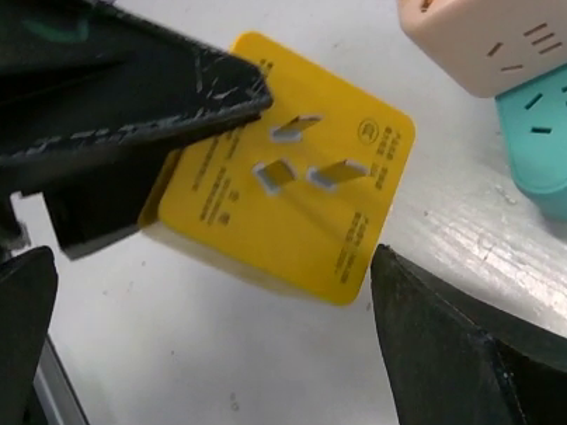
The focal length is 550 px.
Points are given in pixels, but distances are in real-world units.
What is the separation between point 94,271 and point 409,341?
0.994 ft

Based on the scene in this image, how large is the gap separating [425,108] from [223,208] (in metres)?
0.175

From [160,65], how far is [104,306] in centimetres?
26.0

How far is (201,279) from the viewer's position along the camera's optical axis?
32.3 cm

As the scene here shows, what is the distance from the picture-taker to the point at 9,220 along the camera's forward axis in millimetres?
151

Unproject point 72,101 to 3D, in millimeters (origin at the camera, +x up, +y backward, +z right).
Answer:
(27, -129, -51)

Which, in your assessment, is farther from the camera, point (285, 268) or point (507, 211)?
point (507, 211)

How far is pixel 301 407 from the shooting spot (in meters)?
0.259

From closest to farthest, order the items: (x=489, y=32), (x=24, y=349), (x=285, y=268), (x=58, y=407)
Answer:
(x=24, y=349), (x=285, y=268), (x=489, y=32), (x=58, y=407)

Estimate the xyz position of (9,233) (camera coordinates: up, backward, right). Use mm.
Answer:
(-6, -150, -78)

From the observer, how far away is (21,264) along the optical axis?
4.98 inches

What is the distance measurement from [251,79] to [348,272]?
59 mm

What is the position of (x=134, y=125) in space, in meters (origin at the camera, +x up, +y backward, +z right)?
(0.021, -0.128, -0.036)

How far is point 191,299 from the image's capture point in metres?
0.321

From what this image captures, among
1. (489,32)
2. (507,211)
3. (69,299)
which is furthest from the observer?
(69,299)

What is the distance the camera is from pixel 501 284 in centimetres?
23.4

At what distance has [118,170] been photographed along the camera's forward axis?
19.6cm

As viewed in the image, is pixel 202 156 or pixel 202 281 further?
pixel 202 281

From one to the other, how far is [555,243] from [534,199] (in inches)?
1.01

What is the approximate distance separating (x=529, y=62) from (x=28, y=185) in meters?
0.181

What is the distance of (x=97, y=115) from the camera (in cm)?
12.9

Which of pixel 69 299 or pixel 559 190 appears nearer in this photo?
pixel 559 190

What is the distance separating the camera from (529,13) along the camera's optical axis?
191mm
